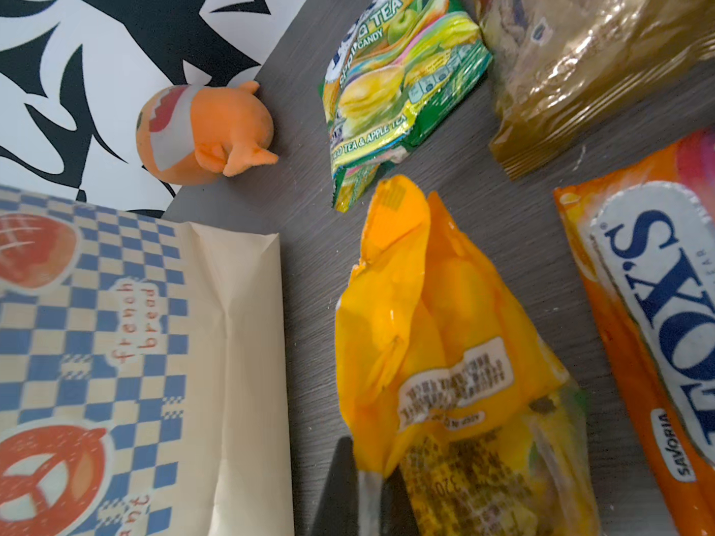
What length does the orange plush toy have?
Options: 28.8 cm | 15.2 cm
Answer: 15.2 cm
